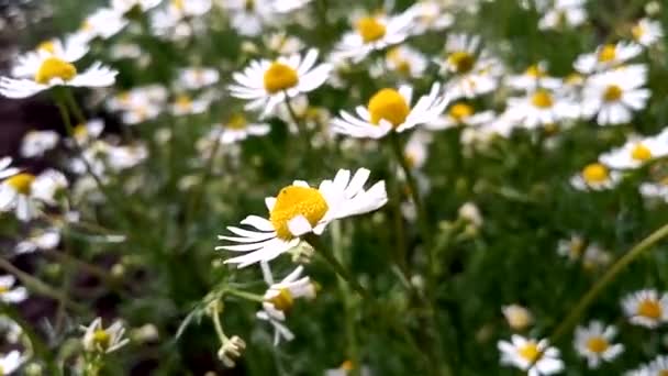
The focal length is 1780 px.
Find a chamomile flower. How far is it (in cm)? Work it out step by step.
Pixel: (302, 214)
Edge pixels: (216, 247), (383, 181)
Apparent size = sqrt((383 - 216)^2 + (247 - 181)^2) = 180 px
True size: about 2.3 cm
Depth = focal length * true size / apparent size = 1780 * 2.3 / 180 = 22.7 cm
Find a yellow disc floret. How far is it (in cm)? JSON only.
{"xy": [297, 208], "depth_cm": 23.0}
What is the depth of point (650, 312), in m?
0.30
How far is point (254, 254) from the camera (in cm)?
23.0
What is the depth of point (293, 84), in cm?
30.5
